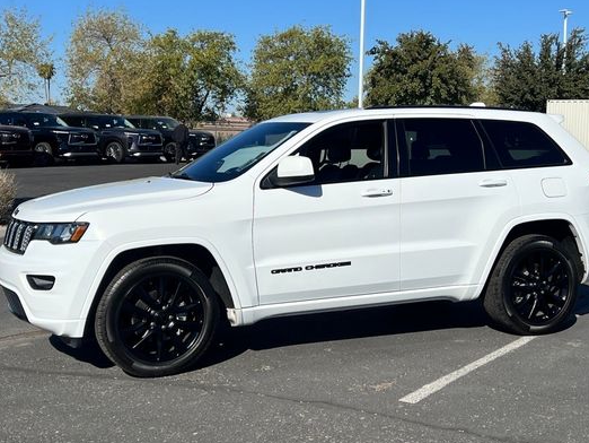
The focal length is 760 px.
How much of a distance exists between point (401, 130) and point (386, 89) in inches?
1376

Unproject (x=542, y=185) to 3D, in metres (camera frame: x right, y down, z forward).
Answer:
(1.97, -0.28, 5.99)

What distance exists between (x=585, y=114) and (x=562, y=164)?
93.0ft

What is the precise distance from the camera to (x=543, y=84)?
40584 mm

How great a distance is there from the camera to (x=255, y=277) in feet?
16.8

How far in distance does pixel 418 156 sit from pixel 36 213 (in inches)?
109

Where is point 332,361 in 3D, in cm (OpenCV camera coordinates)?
(27, 100, 544)

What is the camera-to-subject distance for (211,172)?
5581 mm

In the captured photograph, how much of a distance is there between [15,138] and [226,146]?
63.7ft

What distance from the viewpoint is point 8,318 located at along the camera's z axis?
22.0 ft

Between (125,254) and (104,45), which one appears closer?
(125,254)

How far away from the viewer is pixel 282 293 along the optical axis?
5209mm

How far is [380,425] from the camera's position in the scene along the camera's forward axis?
4250 mm

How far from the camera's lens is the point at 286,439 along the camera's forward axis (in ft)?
13.4

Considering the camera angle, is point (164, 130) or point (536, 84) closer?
point (164, 130)

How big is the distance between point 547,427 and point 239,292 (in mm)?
2107

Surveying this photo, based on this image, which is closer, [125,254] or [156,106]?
[125,254]

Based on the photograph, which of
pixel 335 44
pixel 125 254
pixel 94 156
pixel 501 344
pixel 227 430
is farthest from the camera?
pixel 335 44

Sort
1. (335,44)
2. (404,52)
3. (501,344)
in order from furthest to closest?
(335,44)
(404,52)
(501,344)

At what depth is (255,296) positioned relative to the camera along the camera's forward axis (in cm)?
516

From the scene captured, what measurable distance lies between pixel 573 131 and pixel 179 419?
3200 centimetres

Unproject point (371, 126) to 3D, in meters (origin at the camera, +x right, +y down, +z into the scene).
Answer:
(0.58, -0.72, 5.68)

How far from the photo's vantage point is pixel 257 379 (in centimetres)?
506
